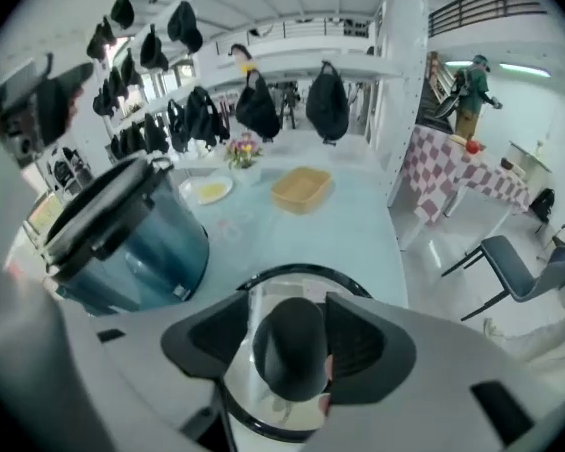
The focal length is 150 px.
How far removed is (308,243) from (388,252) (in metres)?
0.17

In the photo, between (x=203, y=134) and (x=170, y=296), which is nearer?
(x=170, y=296)

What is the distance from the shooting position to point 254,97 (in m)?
0.43

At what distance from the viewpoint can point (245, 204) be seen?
1.363ft

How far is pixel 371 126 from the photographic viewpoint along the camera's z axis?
0.82 m

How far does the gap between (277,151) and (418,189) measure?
2.854ft

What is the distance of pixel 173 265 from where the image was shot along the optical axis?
18.8 centimetres

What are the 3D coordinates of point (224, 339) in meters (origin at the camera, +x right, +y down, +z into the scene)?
(-0.031, 0.060, 0.067)

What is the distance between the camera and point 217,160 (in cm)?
72.5

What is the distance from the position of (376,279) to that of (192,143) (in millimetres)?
976

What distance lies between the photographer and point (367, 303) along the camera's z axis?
0.222 ft

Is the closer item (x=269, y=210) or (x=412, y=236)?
(x=269, y=210)

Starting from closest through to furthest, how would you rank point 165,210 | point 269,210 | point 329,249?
point 165,210
point 329,249
point 269,210

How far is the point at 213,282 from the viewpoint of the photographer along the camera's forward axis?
26.3cm

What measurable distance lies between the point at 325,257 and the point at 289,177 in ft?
0.84

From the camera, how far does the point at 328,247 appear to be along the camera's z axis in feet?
0.96

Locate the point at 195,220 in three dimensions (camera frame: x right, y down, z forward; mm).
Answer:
(-165, -10, 266)

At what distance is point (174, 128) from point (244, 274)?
890 millimetres

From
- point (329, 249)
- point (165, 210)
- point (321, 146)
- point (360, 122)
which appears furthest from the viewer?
point (360, 122)

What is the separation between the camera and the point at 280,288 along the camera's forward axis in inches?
9.26

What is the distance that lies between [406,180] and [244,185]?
3.588 ft

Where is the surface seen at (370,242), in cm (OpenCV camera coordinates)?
(18.4, 3.6, 28.7)

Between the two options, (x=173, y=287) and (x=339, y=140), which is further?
(x=339, y=140)
